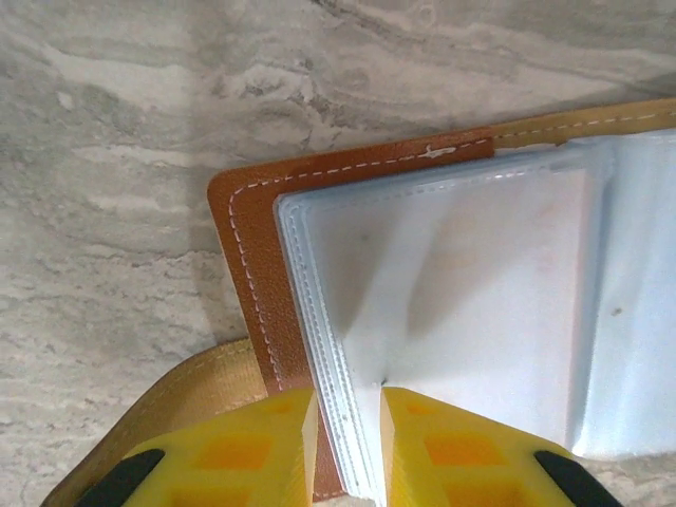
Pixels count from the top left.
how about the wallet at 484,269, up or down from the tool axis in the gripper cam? Up.
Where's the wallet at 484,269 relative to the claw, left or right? Right.
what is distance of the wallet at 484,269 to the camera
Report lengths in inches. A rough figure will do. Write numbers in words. Three inches.
